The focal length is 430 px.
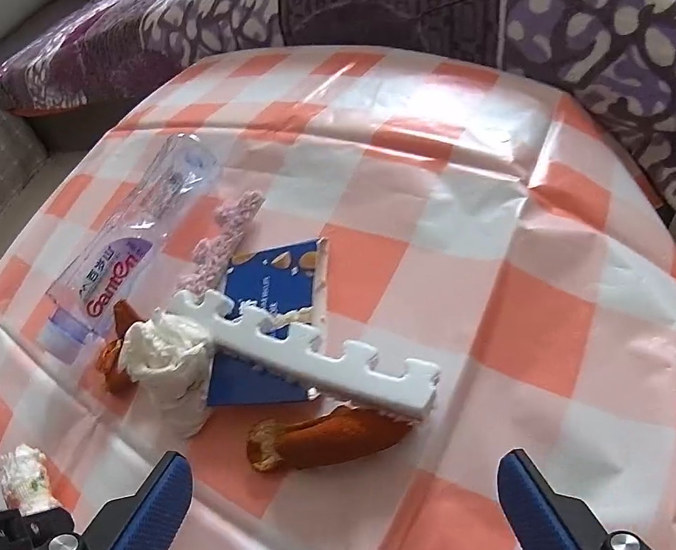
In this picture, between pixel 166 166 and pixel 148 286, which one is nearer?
pixel 148 286

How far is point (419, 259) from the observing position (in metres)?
0.236

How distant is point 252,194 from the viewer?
0.924ft

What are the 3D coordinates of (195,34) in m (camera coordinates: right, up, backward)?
(-0.206, 0.361, -0.538)

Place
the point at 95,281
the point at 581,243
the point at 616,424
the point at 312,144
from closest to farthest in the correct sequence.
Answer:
the point at 616,424 → the point at 581,243 → the point at 95,281 → the point at 312,144

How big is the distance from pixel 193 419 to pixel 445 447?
4.96 inches

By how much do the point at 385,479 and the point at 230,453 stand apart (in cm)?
8.1

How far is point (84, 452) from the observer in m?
0.220

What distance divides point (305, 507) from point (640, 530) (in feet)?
0.503

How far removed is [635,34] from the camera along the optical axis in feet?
0.913

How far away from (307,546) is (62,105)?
1091mm

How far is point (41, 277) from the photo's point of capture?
0.335 metres

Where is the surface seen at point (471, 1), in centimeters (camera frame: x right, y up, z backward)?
(12.7, 27.9, -35.1)

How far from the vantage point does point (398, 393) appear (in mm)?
171

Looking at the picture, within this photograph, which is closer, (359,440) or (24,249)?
(359,440)

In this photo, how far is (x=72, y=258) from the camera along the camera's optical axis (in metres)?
0.332

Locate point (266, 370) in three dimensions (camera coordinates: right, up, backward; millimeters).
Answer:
(-34, -45, -199)

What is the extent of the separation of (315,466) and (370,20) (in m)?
0.439

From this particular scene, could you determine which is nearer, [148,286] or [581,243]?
[581,243]

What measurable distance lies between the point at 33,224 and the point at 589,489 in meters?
0.550

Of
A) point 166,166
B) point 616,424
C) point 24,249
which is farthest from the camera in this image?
point 24,249

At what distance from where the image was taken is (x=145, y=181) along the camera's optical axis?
32.8 cm

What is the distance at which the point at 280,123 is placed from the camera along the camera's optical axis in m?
0.334
